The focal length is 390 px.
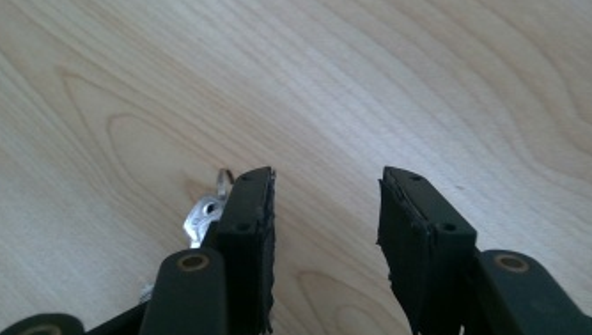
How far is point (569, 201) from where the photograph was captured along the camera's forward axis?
0.489 feet

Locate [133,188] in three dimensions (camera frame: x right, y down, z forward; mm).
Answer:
(-65, 9, 155)

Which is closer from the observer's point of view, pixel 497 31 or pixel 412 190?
pixel 412 190

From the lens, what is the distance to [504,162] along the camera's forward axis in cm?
15.2

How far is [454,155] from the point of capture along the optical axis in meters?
0.152

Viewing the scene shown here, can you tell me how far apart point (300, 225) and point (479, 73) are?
95 mm

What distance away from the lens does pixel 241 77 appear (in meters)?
0.159

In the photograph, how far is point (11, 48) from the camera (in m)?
0.163

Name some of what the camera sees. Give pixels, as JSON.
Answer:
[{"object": "keys", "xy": [206, 213]}]

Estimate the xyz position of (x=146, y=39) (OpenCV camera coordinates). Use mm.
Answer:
(-63, -53, 162)

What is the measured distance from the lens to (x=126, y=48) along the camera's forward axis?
162 mm

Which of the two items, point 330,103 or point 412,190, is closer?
point 412,190

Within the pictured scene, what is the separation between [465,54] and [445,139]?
0.119 ft

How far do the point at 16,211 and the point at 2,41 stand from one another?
0.073 meters

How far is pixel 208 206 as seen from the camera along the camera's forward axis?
0.484 ft

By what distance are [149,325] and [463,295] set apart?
2.26 inches

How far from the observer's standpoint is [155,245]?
5.97 inches
